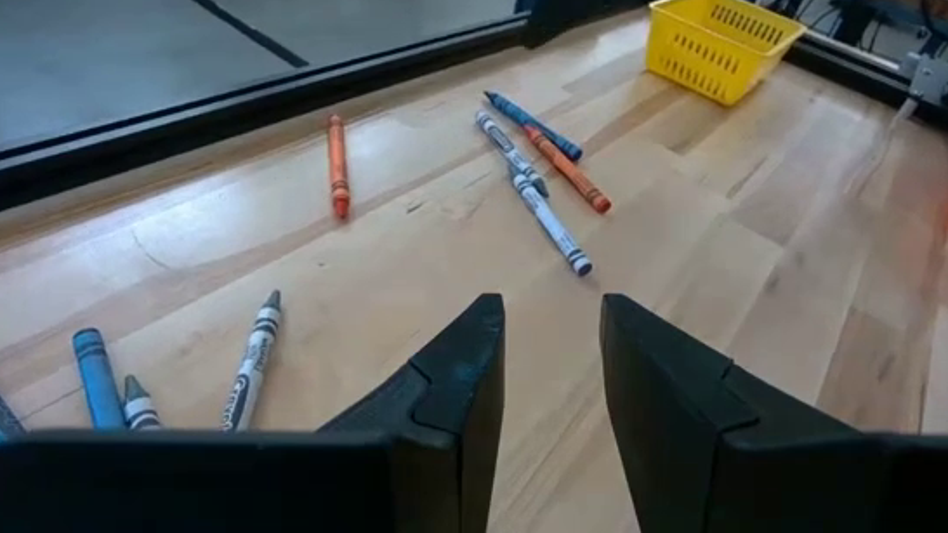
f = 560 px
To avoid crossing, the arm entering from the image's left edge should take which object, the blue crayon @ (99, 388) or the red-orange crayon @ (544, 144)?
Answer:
the blue crayon
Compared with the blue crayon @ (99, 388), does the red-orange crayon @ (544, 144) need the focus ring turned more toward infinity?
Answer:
yes
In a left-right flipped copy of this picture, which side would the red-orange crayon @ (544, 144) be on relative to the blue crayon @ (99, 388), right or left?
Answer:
left
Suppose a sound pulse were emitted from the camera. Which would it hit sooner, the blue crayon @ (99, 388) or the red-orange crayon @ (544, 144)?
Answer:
the blue crayon
